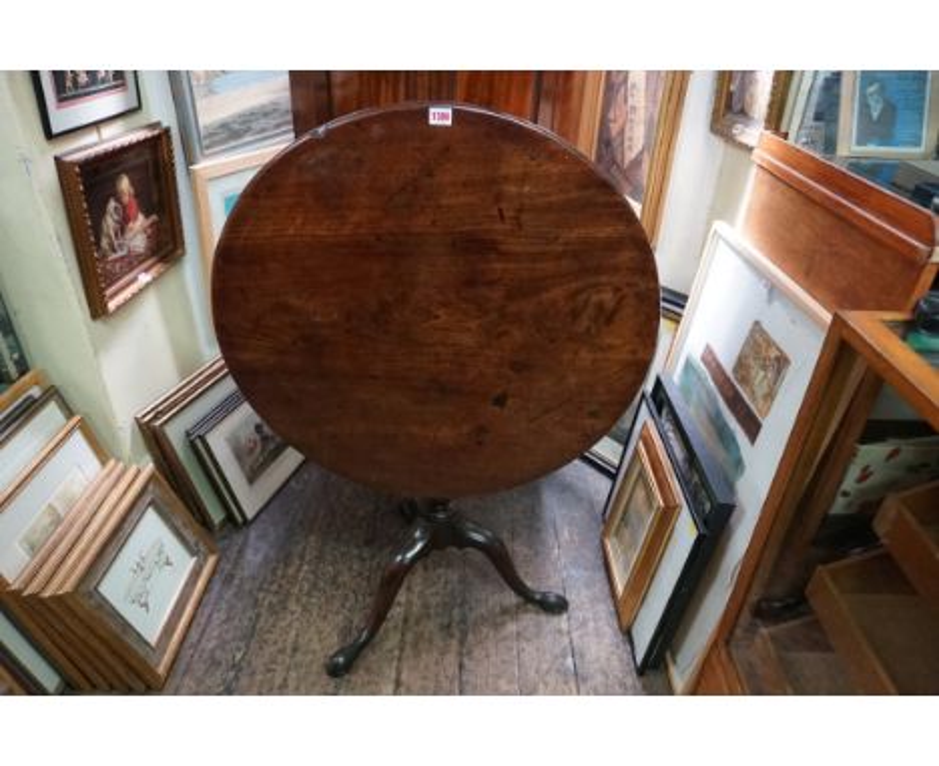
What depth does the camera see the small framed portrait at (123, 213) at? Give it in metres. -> 1.935 m.
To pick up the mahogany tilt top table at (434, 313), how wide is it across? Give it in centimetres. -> 78.1 cm.
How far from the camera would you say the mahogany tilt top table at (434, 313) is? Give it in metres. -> 1.488 m.
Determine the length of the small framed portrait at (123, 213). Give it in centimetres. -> 43.0 cm.
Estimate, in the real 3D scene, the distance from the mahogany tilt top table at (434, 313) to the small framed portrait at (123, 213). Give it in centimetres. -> 93.1 cm.
